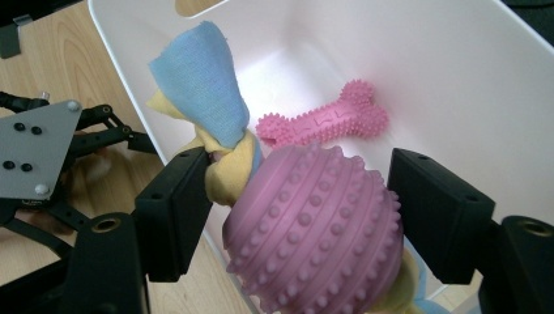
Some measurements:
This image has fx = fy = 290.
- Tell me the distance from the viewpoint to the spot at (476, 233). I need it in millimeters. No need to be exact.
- 67 mm.
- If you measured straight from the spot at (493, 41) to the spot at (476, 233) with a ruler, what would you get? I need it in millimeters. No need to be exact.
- 139 mm.
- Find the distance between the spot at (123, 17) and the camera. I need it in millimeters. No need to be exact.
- 176 mm.
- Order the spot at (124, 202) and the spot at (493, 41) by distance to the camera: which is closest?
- The spot at (493, 41).
